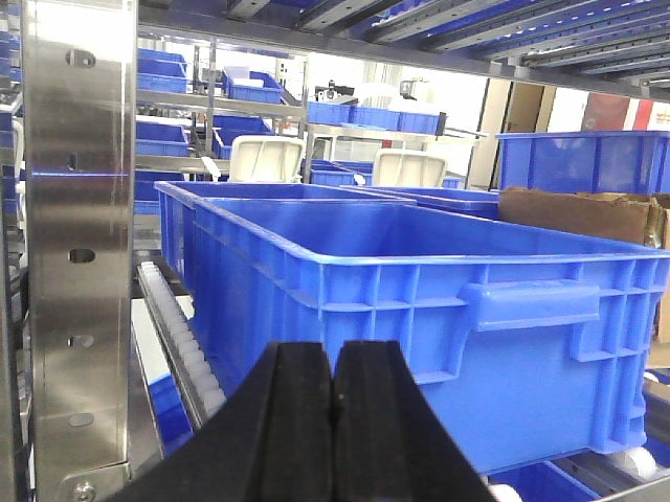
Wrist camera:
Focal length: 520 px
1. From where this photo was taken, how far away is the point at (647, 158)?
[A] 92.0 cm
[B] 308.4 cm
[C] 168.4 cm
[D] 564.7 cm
A
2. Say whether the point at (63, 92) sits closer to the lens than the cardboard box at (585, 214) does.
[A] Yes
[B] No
A
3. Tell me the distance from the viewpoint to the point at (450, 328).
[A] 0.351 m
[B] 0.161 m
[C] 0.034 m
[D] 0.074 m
A
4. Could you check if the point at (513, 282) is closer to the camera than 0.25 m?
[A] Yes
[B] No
B
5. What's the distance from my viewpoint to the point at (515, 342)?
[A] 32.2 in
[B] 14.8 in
B
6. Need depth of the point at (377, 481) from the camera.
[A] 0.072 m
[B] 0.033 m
A
